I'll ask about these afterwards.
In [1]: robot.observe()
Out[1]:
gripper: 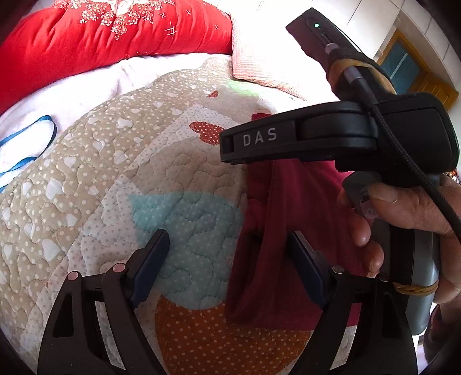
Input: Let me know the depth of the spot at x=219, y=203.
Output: 14.3 centimeters
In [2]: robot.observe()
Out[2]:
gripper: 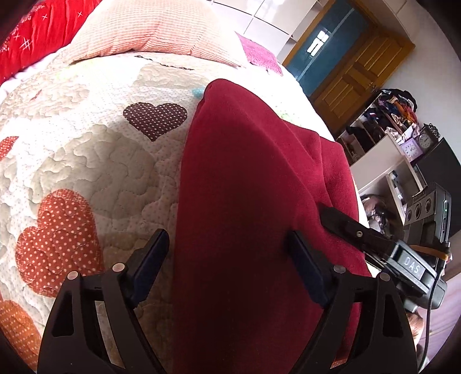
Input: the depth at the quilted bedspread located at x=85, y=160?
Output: 12.0 centimeters
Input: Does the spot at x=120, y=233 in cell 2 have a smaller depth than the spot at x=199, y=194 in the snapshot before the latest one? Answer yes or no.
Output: Yes
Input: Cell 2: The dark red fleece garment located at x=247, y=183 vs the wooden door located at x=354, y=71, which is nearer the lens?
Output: The dark red fleece garment
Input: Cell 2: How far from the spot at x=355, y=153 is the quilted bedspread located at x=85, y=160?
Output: 217.1 centimeters
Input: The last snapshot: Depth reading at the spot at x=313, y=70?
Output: 220.9 centimeters
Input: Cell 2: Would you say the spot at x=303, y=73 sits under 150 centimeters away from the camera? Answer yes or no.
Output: No
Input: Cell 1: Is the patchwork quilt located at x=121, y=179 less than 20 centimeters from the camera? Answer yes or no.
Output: Yes
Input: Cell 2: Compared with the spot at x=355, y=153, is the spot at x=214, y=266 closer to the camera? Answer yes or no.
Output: Yes
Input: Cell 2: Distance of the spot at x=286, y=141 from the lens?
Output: 15.5 centimeters
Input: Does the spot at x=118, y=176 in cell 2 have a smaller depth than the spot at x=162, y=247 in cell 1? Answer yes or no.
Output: No
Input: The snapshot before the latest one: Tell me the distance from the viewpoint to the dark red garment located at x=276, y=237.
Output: 11.2 centimeters
